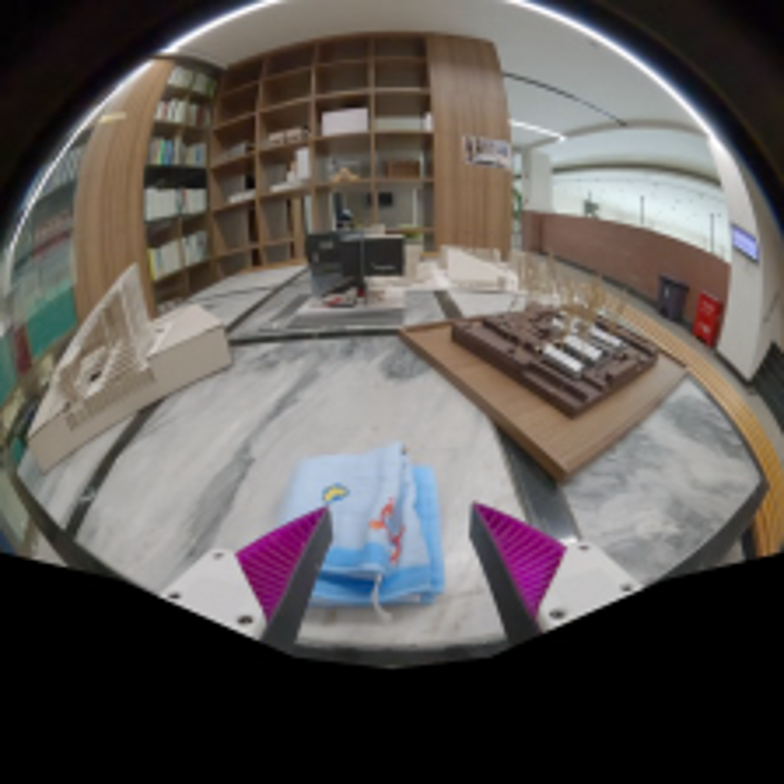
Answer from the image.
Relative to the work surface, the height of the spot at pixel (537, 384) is two centimetres.
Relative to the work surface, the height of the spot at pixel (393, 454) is six centimetres.
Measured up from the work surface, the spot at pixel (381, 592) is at two centimetres.
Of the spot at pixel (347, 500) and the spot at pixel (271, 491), the spot at pixel (271, 491) is lower.
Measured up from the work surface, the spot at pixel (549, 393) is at two centimetres.
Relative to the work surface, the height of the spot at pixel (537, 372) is three centimetres.
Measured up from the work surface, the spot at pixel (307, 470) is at four centimetres.
